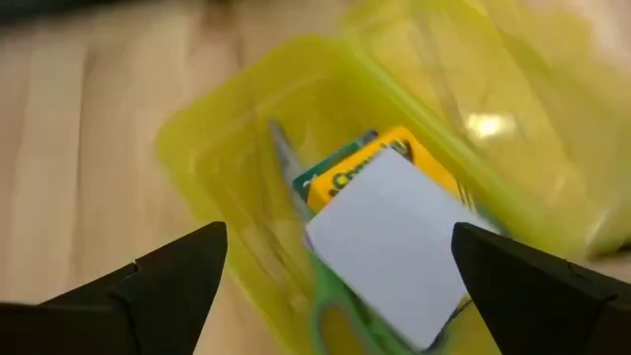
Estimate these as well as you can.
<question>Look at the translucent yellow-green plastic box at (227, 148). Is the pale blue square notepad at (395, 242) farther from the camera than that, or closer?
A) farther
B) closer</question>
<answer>B)</answer>
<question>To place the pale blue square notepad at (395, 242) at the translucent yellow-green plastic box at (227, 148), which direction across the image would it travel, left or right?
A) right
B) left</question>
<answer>B)</answer>
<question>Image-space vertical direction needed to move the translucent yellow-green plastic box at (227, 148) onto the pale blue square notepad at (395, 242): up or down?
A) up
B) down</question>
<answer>B)</answer>
